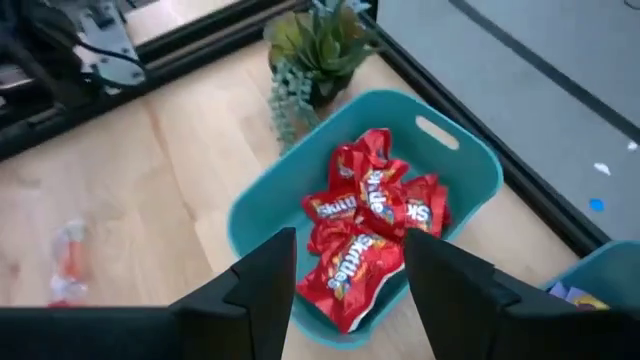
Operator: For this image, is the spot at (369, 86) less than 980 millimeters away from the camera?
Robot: Yep
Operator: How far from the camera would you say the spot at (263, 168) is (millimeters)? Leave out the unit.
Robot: 365
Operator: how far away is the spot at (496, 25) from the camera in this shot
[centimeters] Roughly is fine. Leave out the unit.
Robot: 159
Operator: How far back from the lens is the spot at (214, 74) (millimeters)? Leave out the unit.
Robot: 439
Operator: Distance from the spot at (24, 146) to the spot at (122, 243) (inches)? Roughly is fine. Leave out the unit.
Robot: 8
